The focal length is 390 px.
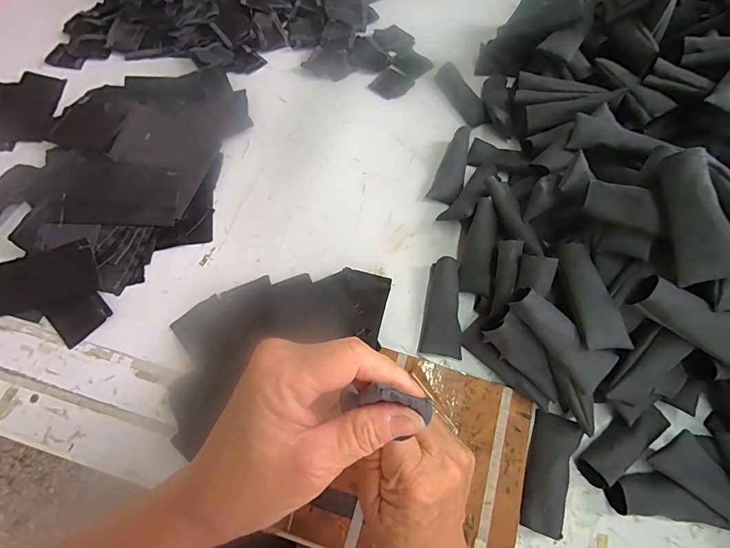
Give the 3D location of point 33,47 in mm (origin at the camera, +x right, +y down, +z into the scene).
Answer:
(-537, -367, 636)

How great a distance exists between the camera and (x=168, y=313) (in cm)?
41.4

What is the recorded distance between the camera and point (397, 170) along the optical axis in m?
0.513

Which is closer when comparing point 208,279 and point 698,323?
point 698,323

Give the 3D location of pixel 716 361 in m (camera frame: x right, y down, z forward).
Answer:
(0.305, 0.075, 0.341)

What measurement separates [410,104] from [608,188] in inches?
12.23

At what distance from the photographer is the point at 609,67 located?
466mm

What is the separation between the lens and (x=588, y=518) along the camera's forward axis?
1.175ft

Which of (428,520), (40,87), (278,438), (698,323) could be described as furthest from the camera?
(40,87)

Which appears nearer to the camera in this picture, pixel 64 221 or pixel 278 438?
pixel 278 438

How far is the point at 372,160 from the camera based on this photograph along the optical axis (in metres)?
0.518

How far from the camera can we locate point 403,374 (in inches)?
6.90

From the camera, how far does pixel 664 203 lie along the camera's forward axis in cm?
32.9

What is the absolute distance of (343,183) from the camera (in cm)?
50.1

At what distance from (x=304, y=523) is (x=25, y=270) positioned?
14.69 inches

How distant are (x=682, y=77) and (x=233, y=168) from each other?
0.530m

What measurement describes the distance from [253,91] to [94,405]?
0.430 meters

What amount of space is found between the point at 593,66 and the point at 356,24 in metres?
0.347

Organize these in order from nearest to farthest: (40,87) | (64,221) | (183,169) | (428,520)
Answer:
(428,520)
(64,221)
(183,169)
(40,87)

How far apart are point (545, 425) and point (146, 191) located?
486 millimetres

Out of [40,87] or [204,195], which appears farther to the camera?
[40,87]

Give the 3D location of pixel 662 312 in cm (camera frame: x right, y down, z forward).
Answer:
(24.3, 3.1, 32.0)

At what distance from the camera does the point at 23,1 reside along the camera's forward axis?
0.632m
